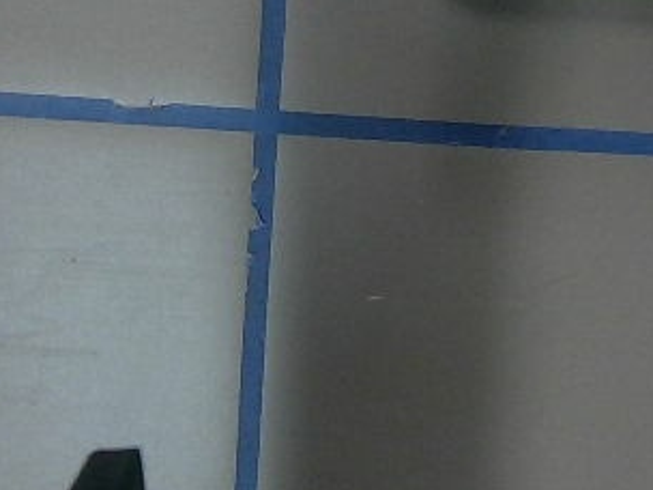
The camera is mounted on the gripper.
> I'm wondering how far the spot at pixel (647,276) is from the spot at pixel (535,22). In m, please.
It comes to 0.120 metres.
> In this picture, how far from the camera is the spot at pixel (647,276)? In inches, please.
17.1 inches, roughly.
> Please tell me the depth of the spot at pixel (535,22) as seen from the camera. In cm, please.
Around 41.4 centimetres.
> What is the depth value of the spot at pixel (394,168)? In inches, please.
About 16.7 inches.
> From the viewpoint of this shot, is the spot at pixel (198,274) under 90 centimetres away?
yes
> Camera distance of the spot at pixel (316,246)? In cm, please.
Approximately 43.0 centimetres.
